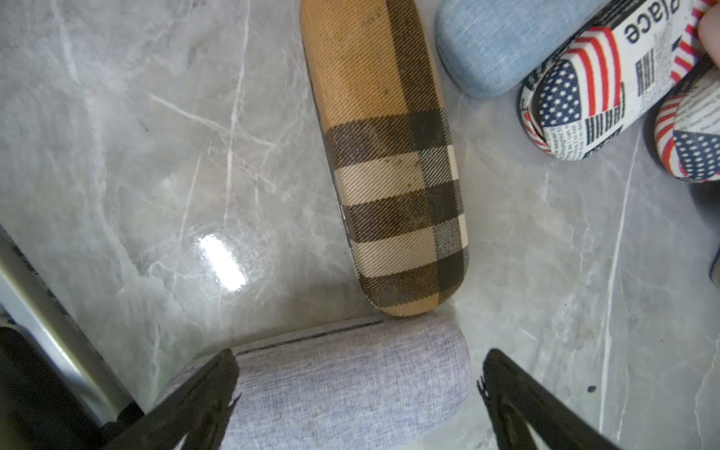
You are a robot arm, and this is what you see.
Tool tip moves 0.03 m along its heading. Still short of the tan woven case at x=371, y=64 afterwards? yes
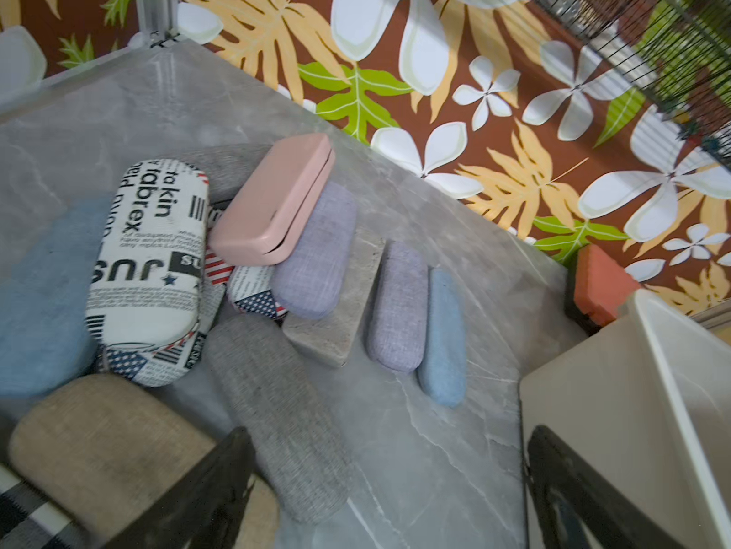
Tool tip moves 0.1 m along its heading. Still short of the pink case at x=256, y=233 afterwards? yes
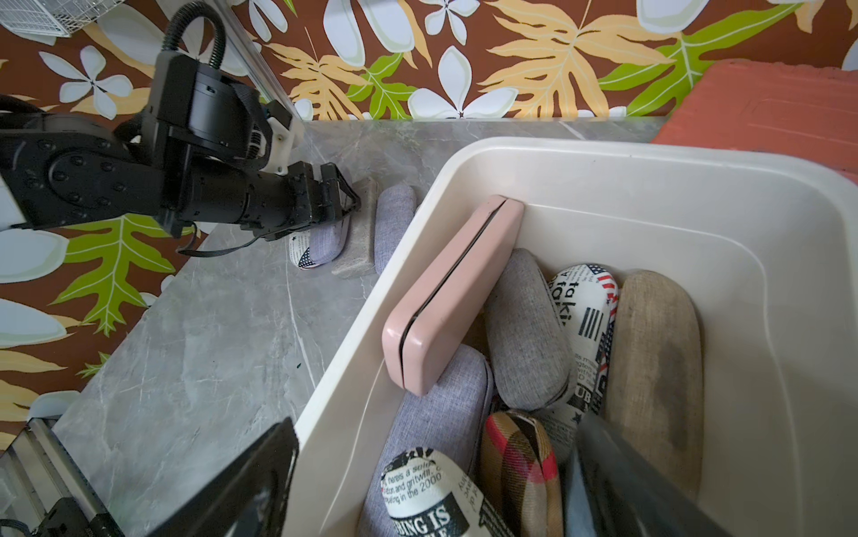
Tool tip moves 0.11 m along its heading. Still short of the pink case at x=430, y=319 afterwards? no
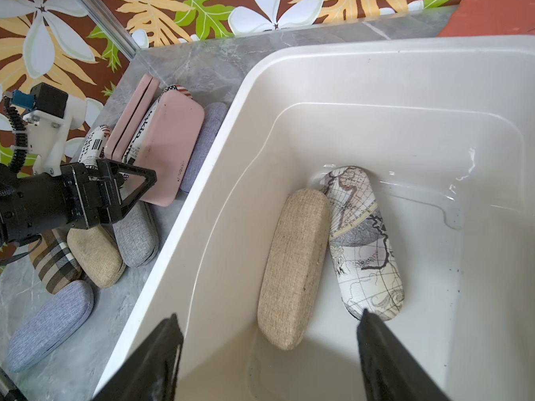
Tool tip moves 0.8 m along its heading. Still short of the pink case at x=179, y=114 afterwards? no
